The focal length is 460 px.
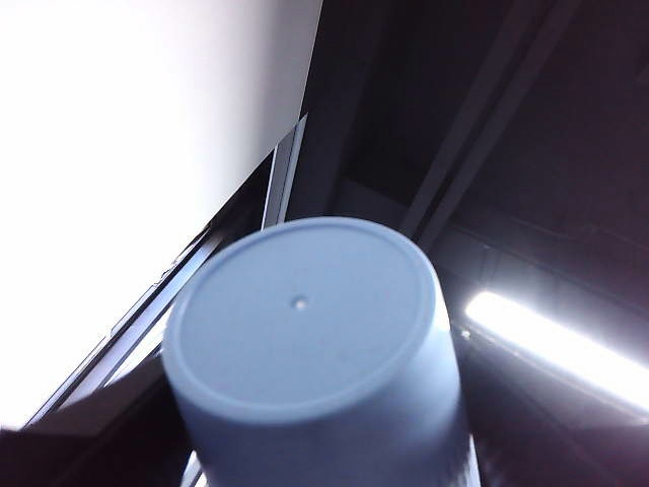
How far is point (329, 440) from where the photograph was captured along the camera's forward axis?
7.6 cm

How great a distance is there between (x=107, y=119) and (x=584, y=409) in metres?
1.07

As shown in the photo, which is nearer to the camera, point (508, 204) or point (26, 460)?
point (26, 460)

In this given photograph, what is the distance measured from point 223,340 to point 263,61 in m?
1.54

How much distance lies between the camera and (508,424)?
0.10 m

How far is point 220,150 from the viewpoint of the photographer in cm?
153.8

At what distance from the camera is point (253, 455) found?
78mm

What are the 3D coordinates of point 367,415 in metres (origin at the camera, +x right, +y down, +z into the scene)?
(0.006, 0.029, 0.077)

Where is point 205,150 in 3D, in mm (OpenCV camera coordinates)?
(-394, -292, 1436)

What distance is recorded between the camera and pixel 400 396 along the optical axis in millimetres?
79

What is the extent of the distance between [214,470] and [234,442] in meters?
0.01

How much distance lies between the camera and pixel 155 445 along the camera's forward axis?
97 mm

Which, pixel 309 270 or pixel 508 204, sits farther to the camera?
pixel 508 204

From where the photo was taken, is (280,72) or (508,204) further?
(508,204)

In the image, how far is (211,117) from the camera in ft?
4.50

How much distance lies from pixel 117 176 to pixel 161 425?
1127mm

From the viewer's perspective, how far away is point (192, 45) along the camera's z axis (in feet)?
3.66

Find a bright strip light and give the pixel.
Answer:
(553,340)

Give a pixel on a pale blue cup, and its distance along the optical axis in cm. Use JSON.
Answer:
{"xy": [305, 325], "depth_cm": 8.8}
